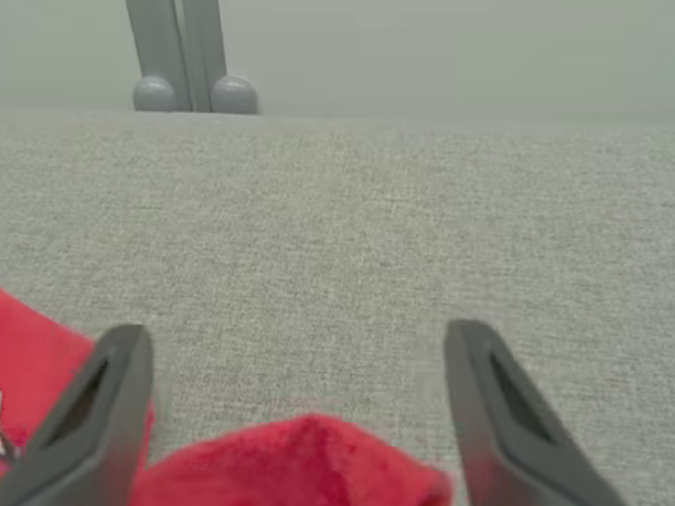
**Question:** Out of pixel column 317, row 349 and pixel column 342, row 144, which is closer in?
1: pixel column 342, row 144
2: pixel column 317, row 349
**Answer:** 2: pixel column 317, row 349

**Question:** Tell me if pixel column 233, row 320 is beyond 46 cm from the camera.
1: No
2: Yes
**Answer:** 1: No

**Question:** What's the distance from my viewpoint to pixel column 637, row 144?
1: 67 cm
2: 32 cm
**Answer:** 2: 32 cm

**Question:** Can you estimate how far pixel column 317, row 349 is from pixel column 342, row 144?
1: 6 cm
2: 13 cm
**Answer:** 2: 13 cm

**Question:** In the actual world, pixel column 218, row 249 is how far from pixel column 637, row 144?
1: 18 cm
2: 3 cm
3: 5 cm
4: 9 cm
**Answer:** 1: 18 cm

